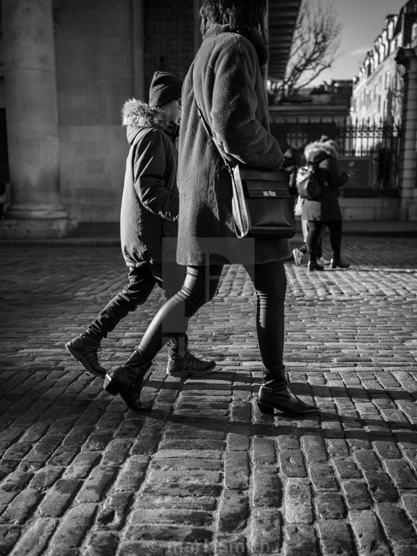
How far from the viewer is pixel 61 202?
1955 centimetres

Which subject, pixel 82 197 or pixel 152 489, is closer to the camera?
pixel 152 489

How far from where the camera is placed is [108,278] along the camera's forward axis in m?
8.54

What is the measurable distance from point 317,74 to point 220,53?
1297 inches

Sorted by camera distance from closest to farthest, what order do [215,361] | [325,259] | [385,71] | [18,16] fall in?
[215,361]
[325,259]
[18,16]
[385,71]

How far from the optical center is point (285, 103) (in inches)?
1163

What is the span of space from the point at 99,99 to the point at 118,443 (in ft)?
57.2

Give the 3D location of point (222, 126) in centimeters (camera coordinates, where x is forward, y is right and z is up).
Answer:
(283, 6, 68)

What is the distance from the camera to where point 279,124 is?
19469mm

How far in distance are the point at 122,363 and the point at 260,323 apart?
1.46 meters

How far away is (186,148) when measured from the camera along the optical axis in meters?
3.13

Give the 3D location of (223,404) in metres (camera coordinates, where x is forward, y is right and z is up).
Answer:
(3.40, 0.08, -0.68)

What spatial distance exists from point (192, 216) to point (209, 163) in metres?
0.27

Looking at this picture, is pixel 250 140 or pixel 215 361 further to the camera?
pixel 215 361

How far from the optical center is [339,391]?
142 inches

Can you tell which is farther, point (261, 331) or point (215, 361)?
point (215, 361)

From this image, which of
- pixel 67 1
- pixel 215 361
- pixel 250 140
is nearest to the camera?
pixel 250 140

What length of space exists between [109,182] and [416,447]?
56.5ft

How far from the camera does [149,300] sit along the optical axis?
688 cm

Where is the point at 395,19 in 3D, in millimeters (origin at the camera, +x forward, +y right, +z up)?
(50938, 15212, 21009)

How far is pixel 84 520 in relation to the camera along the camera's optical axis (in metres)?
2.20

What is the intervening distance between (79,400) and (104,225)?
14.9 metres

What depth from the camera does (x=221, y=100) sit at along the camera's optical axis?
111 inches
